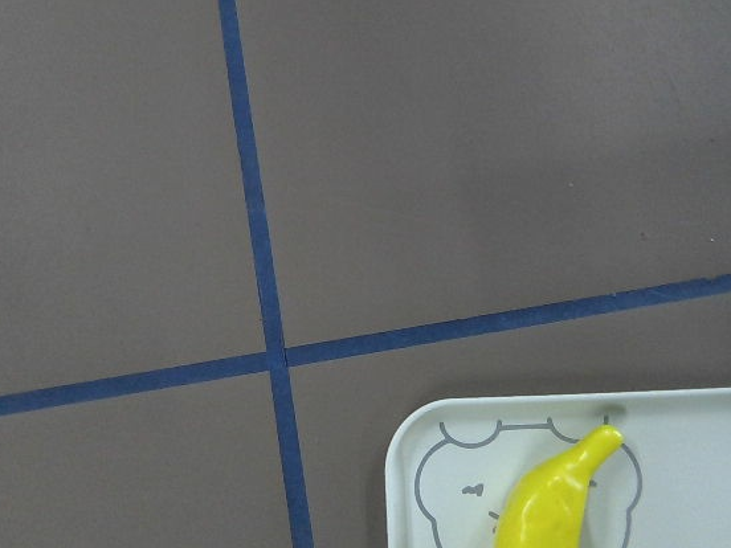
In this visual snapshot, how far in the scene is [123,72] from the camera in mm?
350

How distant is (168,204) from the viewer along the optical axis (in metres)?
0.335

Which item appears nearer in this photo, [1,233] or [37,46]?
[1,233]

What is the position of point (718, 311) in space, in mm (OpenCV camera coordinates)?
(190, 20, 329)

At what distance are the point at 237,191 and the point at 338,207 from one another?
56 mm

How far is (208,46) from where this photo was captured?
0.354 m

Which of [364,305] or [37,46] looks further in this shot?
[37,46]

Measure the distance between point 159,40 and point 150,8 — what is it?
0.070 ft

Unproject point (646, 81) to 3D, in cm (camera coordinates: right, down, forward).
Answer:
(16.3, -11.2, 35.5)

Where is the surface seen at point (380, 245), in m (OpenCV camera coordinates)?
(0.008, -0.015, 0.333)

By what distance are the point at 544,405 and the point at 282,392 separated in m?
0.134

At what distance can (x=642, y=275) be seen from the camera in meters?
0.332

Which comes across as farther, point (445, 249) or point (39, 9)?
point (39, 9)

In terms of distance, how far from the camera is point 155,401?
31.4 centimetres

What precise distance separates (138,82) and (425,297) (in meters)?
0.201

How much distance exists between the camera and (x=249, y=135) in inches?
13.53

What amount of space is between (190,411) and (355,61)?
21.3 centimetres

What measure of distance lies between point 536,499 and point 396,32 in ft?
0.862

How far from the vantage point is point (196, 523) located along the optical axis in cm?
30.2

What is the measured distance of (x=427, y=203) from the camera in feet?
1.110

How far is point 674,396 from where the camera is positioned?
12.27 inches
